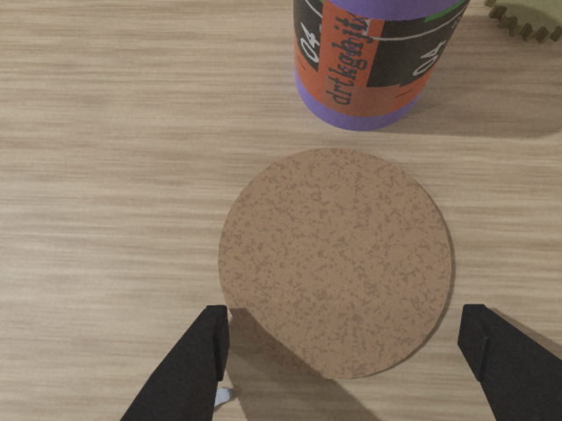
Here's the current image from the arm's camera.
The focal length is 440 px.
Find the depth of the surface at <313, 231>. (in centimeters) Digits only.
19.0
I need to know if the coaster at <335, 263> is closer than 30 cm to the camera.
Yes
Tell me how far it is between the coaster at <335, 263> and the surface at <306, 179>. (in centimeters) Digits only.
3.9
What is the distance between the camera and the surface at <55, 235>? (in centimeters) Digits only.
19.8
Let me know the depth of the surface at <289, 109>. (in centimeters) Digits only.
20.9
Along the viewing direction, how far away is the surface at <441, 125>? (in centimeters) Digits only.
20.4
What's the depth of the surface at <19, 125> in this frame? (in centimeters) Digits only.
21.2
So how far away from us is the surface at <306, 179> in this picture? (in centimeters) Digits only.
19.6
